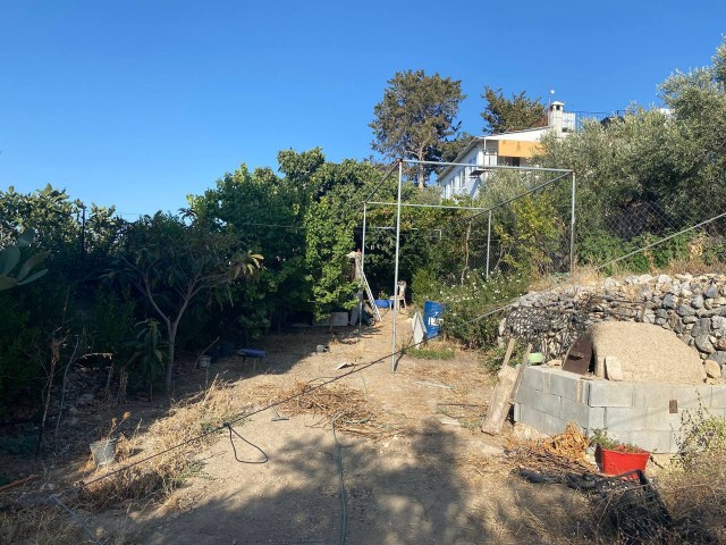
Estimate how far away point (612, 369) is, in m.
5.949
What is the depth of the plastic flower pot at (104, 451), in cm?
516.4
